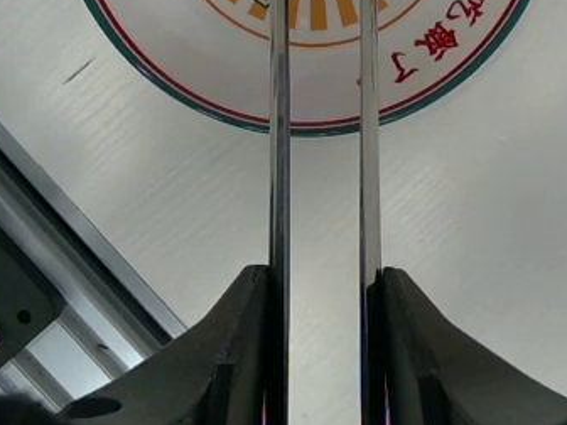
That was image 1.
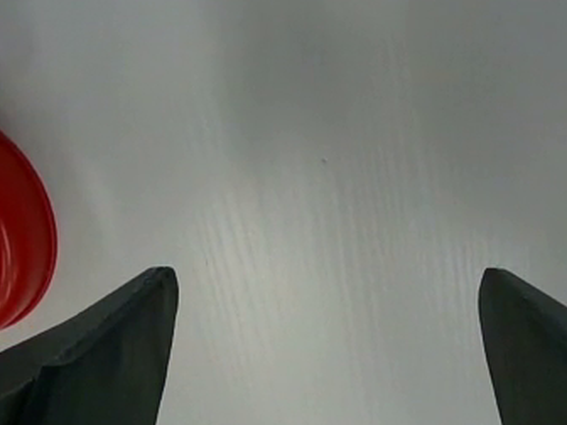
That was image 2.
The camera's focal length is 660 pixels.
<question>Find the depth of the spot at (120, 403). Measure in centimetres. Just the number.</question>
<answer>11.5</answer>
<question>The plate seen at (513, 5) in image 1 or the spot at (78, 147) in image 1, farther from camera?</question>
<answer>spot at (78, 147) in image 1</answer>
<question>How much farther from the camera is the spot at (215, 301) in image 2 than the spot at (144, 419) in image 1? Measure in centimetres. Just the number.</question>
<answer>22.0</answer>
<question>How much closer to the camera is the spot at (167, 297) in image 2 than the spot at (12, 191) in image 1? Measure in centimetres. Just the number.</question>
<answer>16.0</answer>
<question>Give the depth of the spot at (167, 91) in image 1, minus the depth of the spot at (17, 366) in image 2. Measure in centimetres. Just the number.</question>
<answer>17.7</answer>
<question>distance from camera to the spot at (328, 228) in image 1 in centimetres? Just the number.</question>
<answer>29.6</answer>
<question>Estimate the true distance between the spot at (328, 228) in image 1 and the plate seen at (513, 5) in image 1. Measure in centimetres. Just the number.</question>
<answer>12.2</answer>
